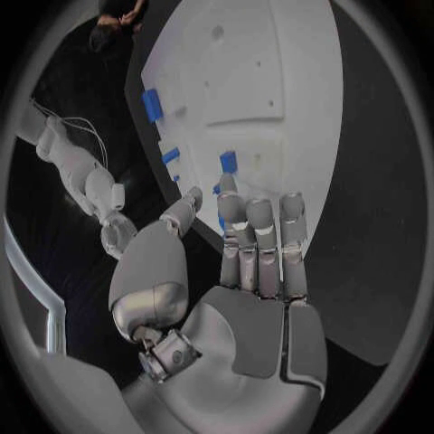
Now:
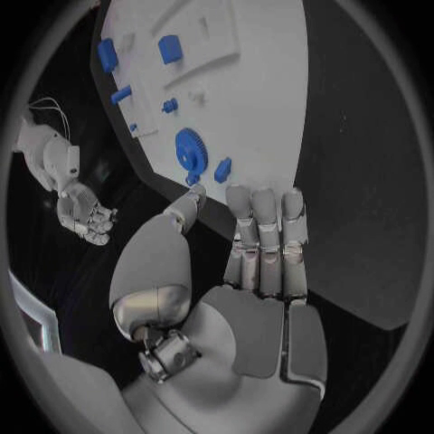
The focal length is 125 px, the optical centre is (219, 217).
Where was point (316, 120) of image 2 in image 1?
[324, 235]
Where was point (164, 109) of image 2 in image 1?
[214, 191]
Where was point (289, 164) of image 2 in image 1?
[302, 252]
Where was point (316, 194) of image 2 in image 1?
[318, 270]
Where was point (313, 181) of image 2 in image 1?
[317, 263]
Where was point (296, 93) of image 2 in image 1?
[313, 221]
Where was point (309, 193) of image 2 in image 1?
[314, 268]
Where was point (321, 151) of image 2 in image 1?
[324, 250]
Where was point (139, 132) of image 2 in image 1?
[180, 182]
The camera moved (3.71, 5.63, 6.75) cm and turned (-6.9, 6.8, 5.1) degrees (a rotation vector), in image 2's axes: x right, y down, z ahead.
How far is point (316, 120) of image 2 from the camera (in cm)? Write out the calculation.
Match in image 1: (324, 235)
Lens distortion: too large to triangulate
Depth by eye ≈ 7.3 cm
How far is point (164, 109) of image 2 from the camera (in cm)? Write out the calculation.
Match in image 1: (214, 191)
Lens distortion: too large to triangulate
Depth by eye ≈ 13.1 cm
